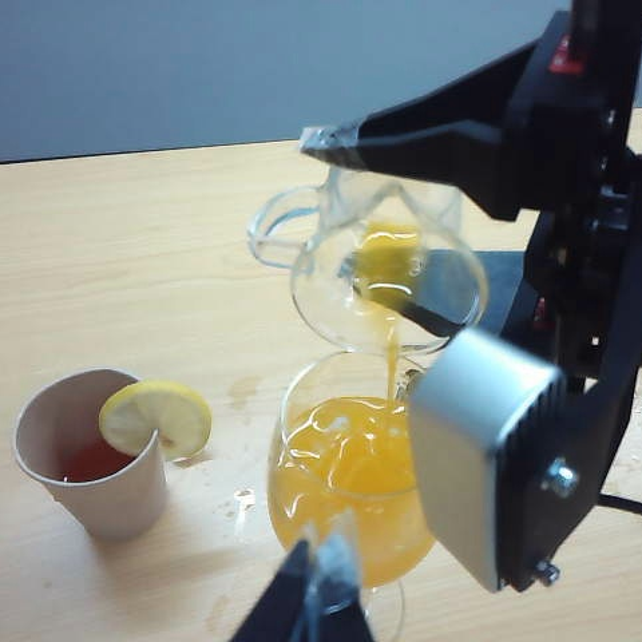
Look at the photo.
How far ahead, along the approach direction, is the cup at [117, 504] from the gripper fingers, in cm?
18.1 cm
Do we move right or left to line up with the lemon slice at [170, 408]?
left
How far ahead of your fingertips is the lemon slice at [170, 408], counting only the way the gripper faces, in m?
0.200 m
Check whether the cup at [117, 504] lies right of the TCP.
nope
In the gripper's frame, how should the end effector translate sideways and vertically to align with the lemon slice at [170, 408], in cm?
left 10.3 cm, then down 12.1 cm
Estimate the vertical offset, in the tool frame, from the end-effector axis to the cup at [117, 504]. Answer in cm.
down 17.3 cm
